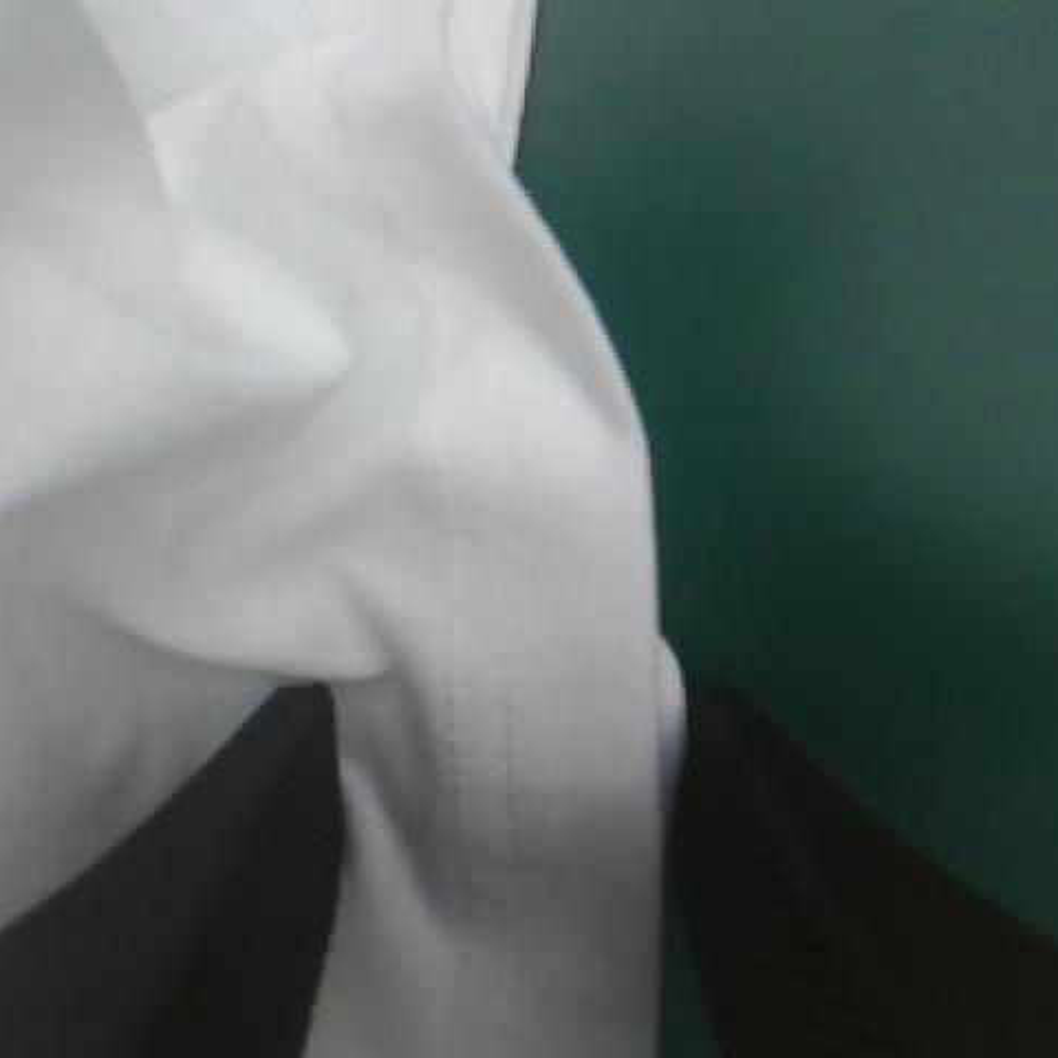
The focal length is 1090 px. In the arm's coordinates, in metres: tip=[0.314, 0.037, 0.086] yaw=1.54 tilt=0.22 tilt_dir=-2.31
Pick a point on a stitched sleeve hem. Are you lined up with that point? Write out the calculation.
Stitched sleeve hem: at (490, 662)
Where the gripper would land: (499, 763)
Gap right in the picture ≈ -0.001 m
Gap up in the picture ≈ 0.013 m
Picture right, in the arm's axes = (cos(yaw), sin(yaw)) = (cos(1.54), sin(1.54)) = (0.031, 1.000)
Picture up, in the arm's axes = (-sin(yaw), cos(yaw)) = (-1.000, 0.031)
Move = gap right × picture right + gap up × picture up = -0.001 × (0.031, 1.000) + 0.013 × (-1.000, 0.031) = (-0.013, -0.001) m
Target = tip + move = (0.314, 0.037) + (-0.013, -0.001) = (0.301, 0.036) m
Distance to move = √((-0.013)² + (-0.001)²) = 0.013 m
Lined up (within 0.02 m)? 0.013 < 0.02, so yes
